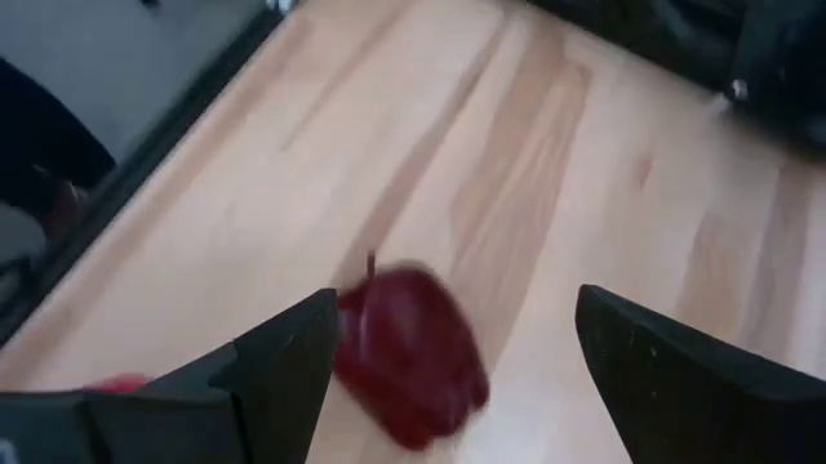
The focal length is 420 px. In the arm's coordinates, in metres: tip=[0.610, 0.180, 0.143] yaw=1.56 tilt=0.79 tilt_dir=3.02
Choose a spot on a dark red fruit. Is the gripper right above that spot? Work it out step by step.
Dark red fruit: pixel (409, 351)
Going straight down, the gripper lands at: (414, 358)
Offset right in the picture ~ -0.002 m
Offset up in the picture ~ 0.003 m
Picture right, in the arm's axes = (cos(yaw), sin(yaw)) = (cos(1.56), sin(1.56)) = (0.011, 1.000)
Picture up, in the arm's axes = (-sin(yaw), cos(yaw)) = (-1.000, 0.011)
Move = offset right * picture right + offset up * picture up = -0.002 * (0.011, 1.000) + 0.003 * (-1.000, 0.011) = (-0.003, -0.002) m
Goal = tip + move = (0.610, 0.180) + (-0.003, -0.002) = (0.607, 0.178) m
Length of the move = sqrt((-0.003)**2 + (-0.002)**2) = 0.004 m
Lined up (within 0.02 m)? 0.004 < 0.02, so yes
